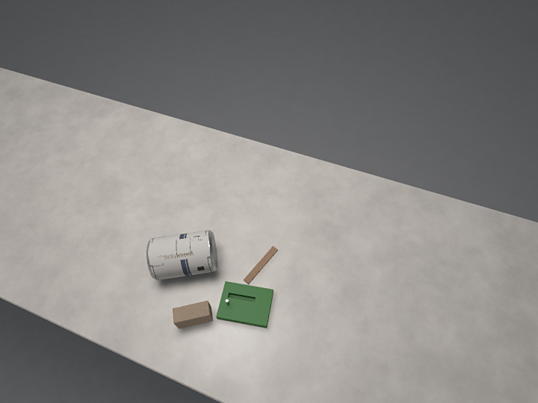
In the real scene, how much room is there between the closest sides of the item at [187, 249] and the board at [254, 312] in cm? 2.5
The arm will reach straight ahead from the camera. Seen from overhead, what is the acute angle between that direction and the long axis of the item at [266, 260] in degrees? 41
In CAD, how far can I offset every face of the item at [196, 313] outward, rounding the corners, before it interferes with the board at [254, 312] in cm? 0.7
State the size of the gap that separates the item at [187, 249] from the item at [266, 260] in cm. 5.0
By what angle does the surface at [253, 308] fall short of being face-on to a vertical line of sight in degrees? 0
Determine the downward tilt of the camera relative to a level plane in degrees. 57
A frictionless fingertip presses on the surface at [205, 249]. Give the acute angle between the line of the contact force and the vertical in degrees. 21
